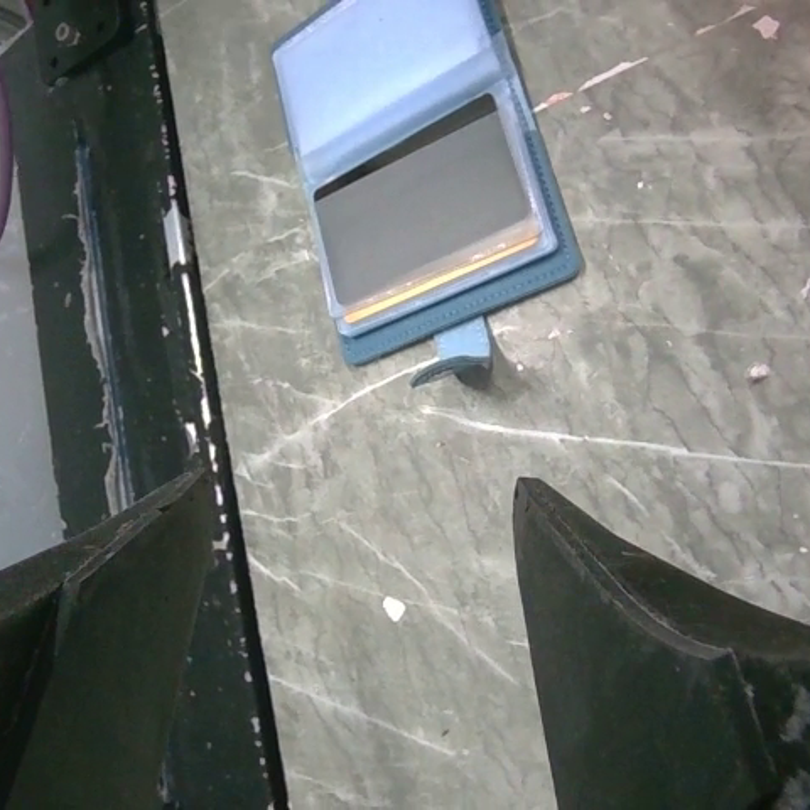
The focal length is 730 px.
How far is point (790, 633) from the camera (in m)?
0.07
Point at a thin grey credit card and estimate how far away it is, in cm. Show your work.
Position in the image: (434, 194)
Edges: (326, 254), (512, 154)
Apparent size = √((512 − 326)² + (254 − 154)²) = 211 px
Physical size ≈ 8.5 cm
Depth = focal length × physical size / apparent size = 730 × 8.5 / 211 = 29.4 cm
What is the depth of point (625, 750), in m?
0.08
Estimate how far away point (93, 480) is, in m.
0.38
